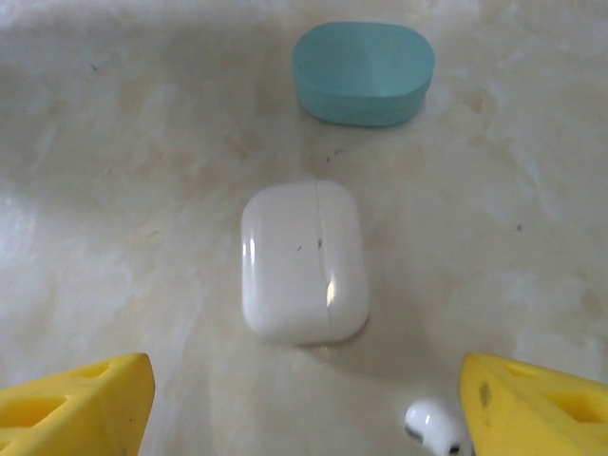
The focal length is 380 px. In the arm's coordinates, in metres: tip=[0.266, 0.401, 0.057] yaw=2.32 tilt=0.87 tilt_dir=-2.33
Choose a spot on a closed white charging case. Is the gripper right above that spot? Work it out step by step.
Closed white charging case: pixel (304, 262)
Spot straight below the gripper: (315, 380)
Gap right in the image ~ -0.002 m
Gap up in the image ~ 0.036 m
Image right, in the arm's axes = (cos(yaw), sin(yaw)) = (cos(2.32), sin(2.32)) = (-0.681, 0.732)
Image up, in the arm's axes = (-sin(yaw), cos(yaw)) = (-0.732, -0.681)
Move = gap right * image right + gap up * image up = -0.002 * (-0.681, 0.732) + 0.036 * (-0.732, -0.681) = (-0.025, -0.026) m
Target = tip + move = (0.266, 0.401) + (-0.025, -0.026) = (0.241, 0.375) m
Distance to move = sqrt((-0.025)**2 + (-0.026)**2) = 0.036 m
Lined up (within 0.02 m)? 0.036 >= 0.02, so no
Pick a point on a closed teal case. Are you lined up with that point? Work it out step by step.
Closed teal case: pixel (363, 71)
Spot straight below the gripper: (315, 380)
Gap right in the image ~ 0.023 m
Gap up in the image ~ 0.114 m
Image right, in the arm's axes = (cos(yaw), sin(yaw)) = (cos(2.32), sin(2.32)) = (-0.681, 0.732)
Image up, in the arm's axes = (-sin(yaw), cos(yaw)) = (-0.732, -0.681)
Move = gap right * image right + gap up * image up = 0.023 * (-0.681, 0.732) + 0.114 * (-0.732, -0.681) = (-0.099, -0.061) m
Target = tip + move = (0.266, 0.401) + (-0.099, -0.061) = (0.167, 0.340) m
Distance to move = sqrt((-0.099)**2 + (-0.061)**2) = 0.116 m
Lined up (within 0.02 m)? 0.116 >= 0.02, so no
